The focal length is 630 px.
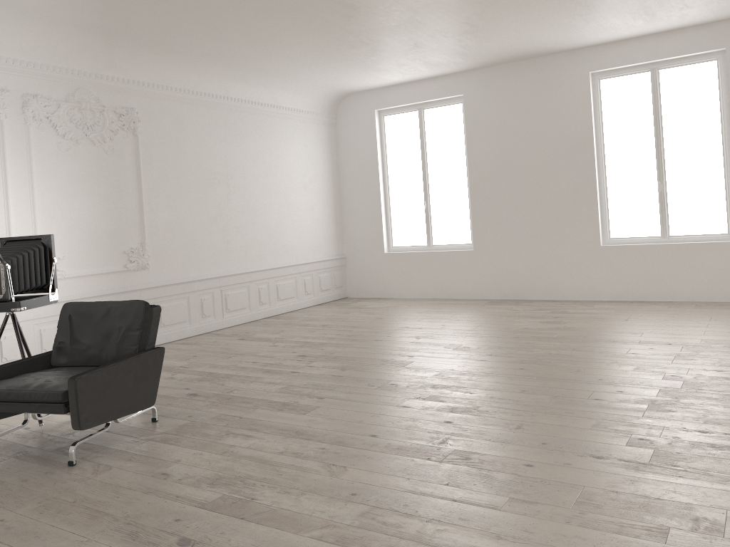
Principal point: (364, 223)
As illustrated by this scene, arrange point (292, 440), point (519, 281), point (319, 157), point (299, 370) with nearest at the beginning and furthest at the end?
point (292, 440)
point (299, 370)
point (519, 281)
point (319, 157)

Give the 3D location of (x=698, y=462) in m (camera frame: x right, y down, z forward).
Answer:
(1.85, 1.33, 3.48)

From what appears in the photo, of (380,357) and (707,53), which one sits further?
(707,53)

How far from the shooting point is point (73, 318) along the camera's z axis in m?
4.98

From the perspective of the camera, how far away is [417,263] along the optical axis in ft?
36.7

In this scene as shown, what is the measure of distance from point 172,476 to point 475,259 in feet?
24.6

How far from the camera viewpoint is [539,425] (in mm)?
4251

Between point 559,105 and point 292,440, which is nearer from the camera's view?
point 292,440

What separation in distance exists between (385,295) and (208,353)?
4.65 metres

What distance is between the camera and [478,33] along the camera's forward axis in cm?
835

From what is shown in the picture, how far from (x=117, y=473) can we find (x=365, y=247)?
8.08 metres

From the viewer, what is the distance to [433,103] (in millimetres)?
11036

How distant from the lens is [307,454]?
13.2 feet

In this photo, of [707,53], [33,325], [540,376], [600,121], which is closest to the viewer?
[540,376]

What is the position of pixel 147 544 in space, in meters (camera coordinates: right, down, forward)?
(-1.03, 1.52, 2.99)

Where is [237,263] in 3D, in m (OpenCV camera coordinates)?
(-1.94, 0.62, 9.59)

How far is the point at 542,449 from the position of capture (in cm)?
382

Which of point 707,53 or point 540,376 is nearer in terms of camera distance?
point 540,376

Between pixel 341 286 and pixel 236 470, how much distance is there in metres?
8.05

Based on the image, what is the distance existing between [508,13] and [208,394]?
547 cm

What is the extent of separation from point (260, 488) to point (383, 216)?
8.26 meters

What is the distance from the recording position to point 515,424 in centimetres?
429

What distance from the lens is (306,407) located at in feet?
16.5
